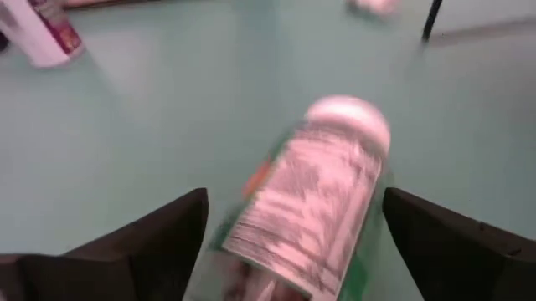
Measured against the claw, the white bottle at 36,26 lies left.
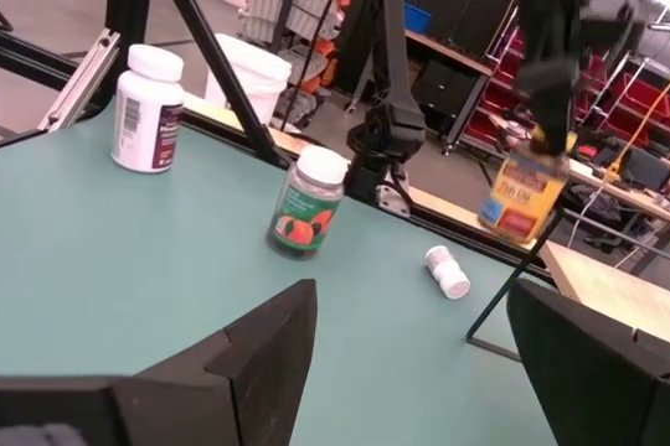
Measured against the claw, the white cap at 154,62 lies left.
